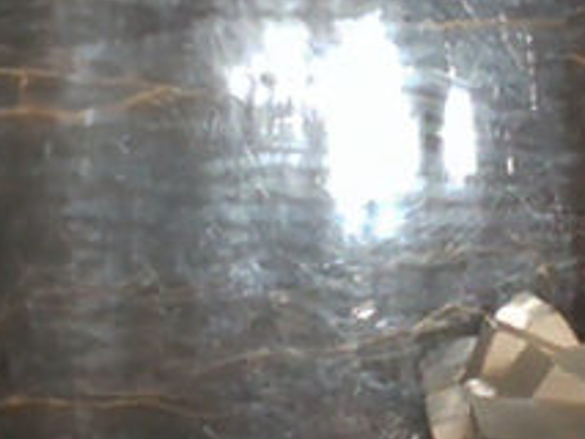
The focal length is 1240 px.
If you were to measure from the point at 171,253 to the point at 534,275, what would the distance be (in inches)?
5.02

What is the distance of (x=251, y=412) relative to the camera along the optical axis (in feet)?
1.442

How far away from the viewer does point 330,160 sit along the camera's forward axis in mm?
436

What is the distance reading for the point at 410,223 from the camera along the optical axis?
1.423 feet

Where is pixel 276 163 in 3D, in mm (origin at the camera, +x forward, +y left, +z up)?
(437, 6, 20)

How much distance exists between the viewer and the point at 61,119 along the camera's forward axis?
443 mm

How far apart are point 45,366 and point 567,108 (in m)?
0.204

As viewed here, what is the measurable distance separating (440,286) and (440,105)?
0.063 meters

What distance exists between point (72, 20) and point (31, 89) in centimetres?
2.8

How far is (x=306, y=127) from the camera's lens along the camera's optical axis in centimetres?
43.6

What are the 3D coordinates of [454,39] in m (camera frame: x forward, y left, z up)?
(0.431, -0.056, 0.063)

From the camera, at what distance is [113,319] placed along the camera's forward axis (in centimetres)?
44.3

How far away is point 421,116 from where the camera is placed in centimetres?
43.3

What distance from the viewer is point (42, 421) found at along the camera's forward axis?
1.461 ft

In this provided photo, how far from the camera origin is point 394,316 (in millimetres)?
435

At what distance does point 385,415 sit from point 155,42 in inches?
6.04

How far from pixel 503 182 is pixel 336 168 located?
5.9 cm

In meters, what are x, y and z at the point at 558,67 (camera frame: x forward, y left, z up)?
(0.428, -0.093, 0.053)
